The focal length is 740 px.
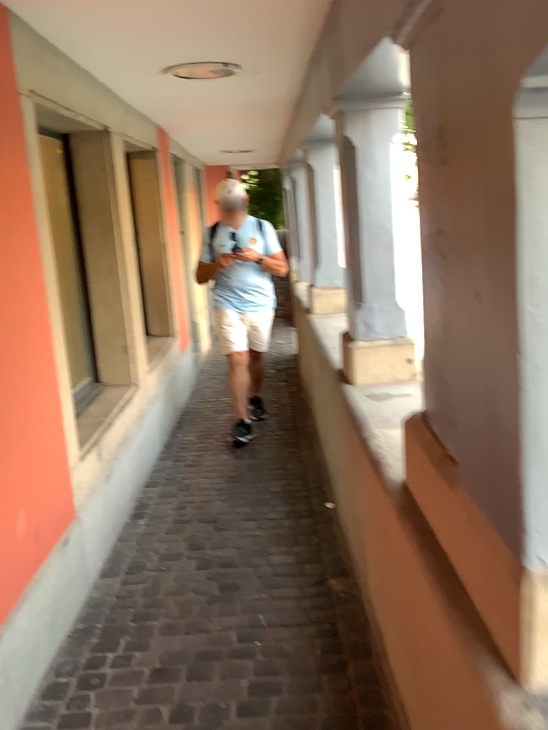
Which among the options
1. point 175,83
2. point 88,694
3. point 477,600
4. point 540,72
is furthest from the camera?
point 175,83

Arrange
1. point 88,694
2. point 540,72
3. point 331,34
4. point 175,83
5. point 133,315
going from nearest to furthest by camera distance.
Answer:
point 540,72 < point 88,694 < point 331,34 < point 175,83 < point 133,315

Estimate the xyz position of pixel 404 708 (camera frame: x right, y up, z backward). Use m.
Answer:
(0.33, -0.88, -1.89)

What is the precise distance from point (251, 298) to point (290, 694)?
2.86m

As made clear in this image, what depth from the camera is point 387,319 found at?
9.82ft

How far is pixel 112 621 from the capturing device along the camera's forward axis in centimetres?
266

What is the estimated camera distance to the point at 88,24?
265cm

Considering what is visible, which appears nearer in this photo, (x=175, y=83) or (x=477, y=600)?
(x=477, y=600)

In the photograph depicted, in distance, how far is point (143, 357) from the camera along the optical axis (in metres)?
4.50

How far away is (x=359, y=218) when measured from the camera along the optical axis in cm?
293

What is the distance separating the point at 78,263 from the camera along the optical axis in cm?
395

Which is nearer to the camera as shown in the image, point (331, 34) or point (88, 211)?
point (331, 34)

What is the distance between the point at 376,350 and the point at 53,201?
1.49 meters

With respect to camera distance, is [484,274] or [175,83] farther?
[175,83]

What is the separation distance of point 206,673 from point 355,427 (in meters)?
0.97

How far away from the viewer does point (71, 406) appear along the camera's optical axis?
2.87 metres

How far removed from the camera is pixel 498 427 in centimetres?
115

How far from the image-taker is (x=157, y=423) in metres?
4.47

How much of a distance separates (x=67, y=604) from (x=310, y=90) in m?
3.10

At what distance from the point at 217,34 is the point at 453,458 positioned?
82.9 inches

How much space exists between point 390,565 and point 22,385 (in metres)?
1.28

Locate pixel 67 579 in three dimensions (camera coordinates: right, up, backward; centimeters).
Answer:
(-73, -76, -263)

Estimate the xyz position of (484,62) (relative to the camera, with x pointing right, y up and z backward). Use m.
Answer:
(0.30, 0.43, -1.05)
